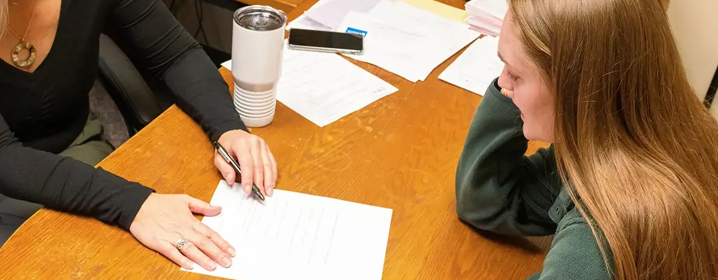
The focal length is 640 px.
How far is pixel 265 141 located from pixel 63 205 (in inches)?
13.6

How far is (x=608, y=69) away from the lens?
0.72m

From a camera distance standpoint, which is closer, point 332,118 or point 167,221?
point 167,221

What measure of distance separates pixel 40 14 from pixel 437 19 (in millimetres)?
882

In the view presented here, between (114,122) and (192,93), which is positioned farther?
(114,122)

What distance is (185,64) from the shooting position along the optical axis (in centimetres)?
123

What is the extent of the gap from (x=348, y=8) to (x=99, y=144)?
65 cm

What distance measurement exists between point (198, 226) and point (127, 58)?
525 mm

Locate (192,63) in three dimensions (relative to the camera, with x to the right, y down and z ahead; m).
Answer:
(-0.32, -0.15, 1.24)

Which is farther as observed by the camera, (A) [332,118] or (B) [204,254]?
(A) [332,118]

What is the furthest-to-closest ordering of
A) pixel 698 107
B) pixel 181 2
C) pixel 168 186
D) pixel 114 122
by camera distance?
1. pixel 181 2
2. pixel 114 122
3. pixel 168 186
4. pixel 698 107

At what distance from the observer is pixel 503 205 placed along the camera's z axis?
3.08 ft

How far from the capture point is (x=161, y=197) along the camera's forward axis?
0.93m

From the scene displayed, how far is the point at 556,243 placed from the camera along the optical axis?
77 cm

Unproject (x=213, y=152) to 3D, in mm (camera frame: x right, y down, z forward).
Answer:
(-244, 20, 1076)

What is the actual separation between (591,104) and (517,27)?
13 cm

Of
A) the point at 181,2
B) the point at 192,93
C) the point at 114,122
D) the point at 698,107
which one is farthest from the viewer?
the point at 181,2

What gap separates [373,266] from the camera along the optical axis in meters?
0.90

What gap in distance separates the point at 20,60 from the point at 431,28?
88 cm

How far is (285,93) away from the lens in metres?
1.24

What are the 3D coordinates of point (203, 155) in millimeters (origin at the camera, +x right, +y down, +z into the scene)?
(-258, 25, 1062)

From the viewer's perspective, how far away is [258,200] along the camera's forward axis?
0.99m

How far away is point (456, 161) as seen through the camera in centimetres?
112
